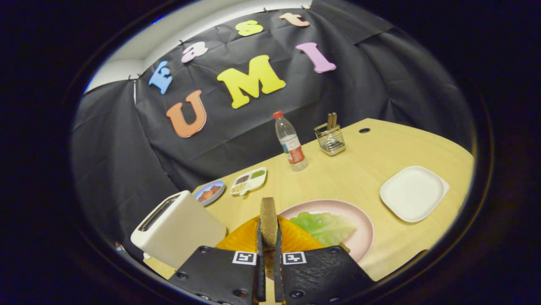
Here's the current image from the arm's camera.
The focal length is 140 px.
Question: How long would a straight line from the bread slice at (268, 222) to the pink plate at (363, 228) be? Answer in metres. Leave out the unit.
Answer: 0.16

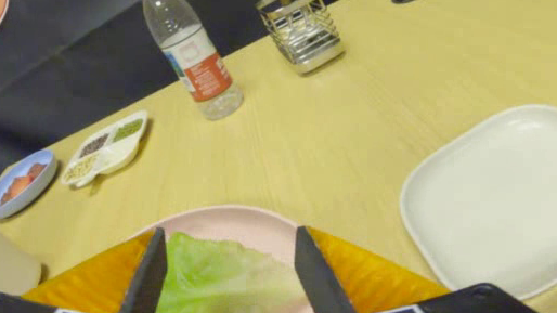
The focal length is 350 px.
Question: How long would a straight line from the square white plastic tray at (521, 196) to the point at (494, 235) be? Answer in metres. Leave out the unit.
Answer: 0.03

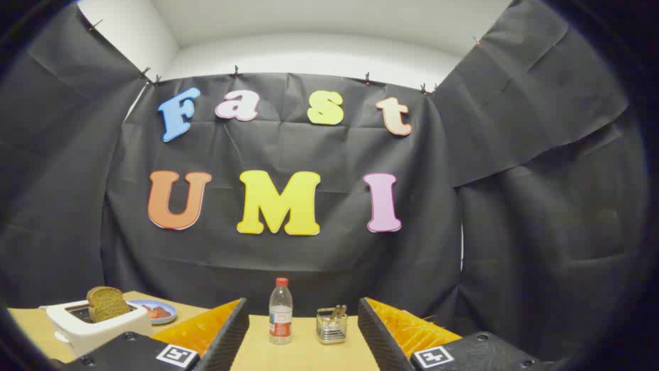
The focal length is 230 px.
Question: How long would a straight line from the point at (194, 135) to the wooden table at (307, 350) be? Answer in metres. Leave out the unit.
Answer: 1.15

